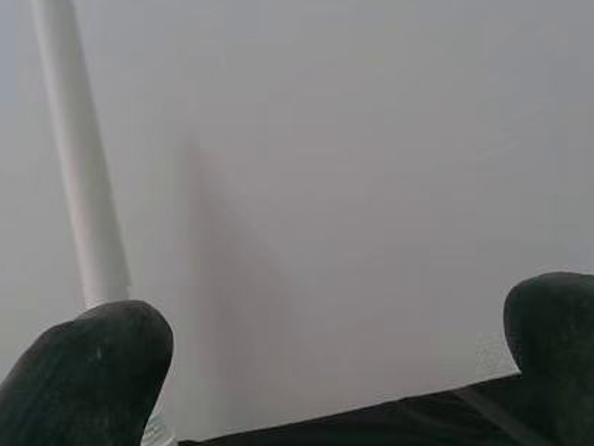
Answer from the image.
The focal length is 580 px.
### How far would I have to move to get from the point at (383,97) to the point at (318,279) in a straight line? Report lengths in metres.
Roughly 0.168 metres.

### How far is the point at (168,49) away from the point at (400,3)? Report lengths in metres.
Roughly 0.201 metres.

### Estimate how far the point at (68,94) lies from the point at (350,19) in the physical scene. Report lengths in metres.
Roughly 0.240 metres.

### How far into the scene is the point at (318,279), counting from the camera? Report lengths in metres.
Roughly 0.511 metres.

